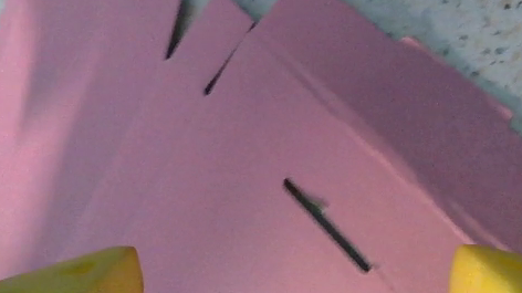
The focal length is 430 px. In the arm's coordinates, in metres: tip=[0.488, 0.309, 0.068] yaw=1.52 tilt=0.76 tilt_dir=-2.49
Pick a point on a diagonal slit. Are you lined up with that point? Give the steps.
Diagonal slit: at (325, 225)
Where the gripper would land if lowered straight down: (381, 228)
Gap right in the picture ≈ -0.020 m
Gap up in the picture ≈ 0.000 m
Picture right, in the arm's axes = (cos(yaw), sin(yaw)) = (cos(1.52), sin(1.52)) = (0.051, 0.999)
Picture up, in the arm's axes = (-sin(yaw), cos(yaw)) = (-0.999, 0.051)
Move = gap right · picture right + gap up · picture up = -0.020 · (0.051, 0.999) + 0.000 · (-0.999, 0.051) = (-0.001, -0.020) m
Target = tip + move = (0.488, 0.309) + (-0.001, -0.020) = (0.487, 0.289) m
Length of the move = √((-0.001)² + (-0.020)²) = 0.02002 m
Lined up (within 0.02 m)? 0.02002 ≥ 0.02, so no
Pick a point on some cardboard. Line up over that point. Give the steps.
Cardboard: at (264, 202)
Where the gripper would land if lowered straight down: (381, 228)
Gap right in the picture ≈ -0.045 m
Gap up in the picture ≈ 0.006 m
Picture right, in the arm's axes = (cos(yaw), sin(yaw)) = (cos(1.52), sin(1.52)) = (0.051, 0.999)
Picture up, in the arm's axes = (-sin(yaw), cos(yaw)) = (-0.999, 0.051)
Move = gap right · picture right + gap up · picture up = -0.045 · (0.051, 0.999) + 0.006 · (-0.999, 0.051) = (-0.008, -0.045) m
Target = tip + move = (0.488, 0.309) + (-0.008, -0.045) = (0.480, 0.264) m
Length of the move = √((-0.008)² + (-0.045)²) = 0.046 m
Lined up before moving (within 0.02 m)? 0.046 ≥ 0.02, so no
